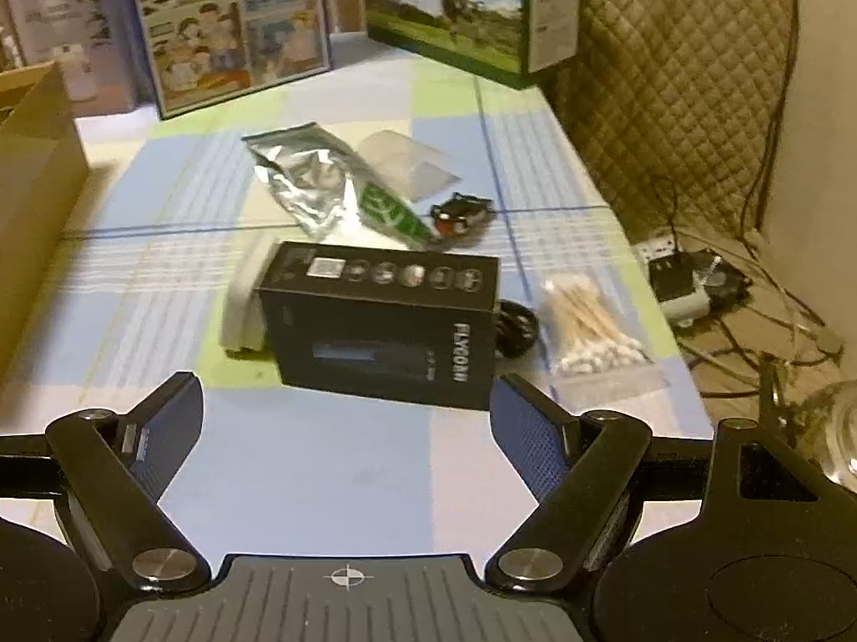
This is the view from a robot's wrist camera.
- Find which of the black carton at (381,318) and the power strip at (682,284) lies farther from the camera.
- The power strip.
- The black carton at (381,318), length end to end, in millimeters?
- 127 mm.
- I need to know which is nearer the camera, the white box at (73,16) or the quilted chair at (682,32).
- The white box.
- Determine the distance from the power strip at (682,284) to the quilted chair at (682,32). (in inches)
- 14.2 in.
